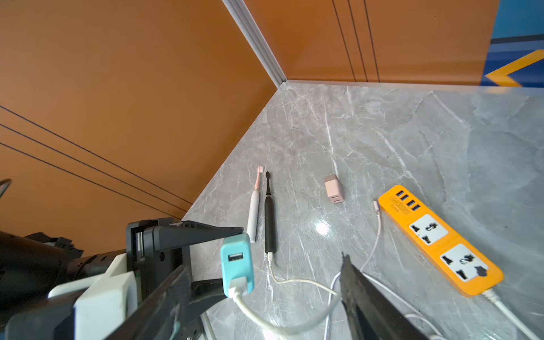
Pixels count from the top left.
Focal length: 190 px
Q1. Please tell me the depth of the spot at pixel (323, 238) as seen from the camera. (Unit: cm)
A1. around 40.0 cm

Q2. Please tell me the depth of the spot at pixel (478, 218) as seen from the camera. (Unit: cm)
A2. around 28.8 cm

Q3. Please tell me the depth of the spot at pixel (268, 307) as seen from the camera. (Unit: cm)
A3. around 39.3 cm

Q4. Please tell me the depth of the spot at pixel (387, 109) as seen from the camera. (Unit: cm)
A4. around 46.3 cm

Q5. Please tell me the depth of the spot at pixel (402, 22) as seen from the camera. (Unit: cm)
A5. around 39.5 cm

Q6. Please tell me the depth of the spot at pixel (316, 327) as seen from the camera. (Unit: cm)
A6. around 33.3 cm

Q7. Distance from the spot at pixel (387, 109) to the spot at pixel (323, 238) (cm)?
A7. around 32.8 cm

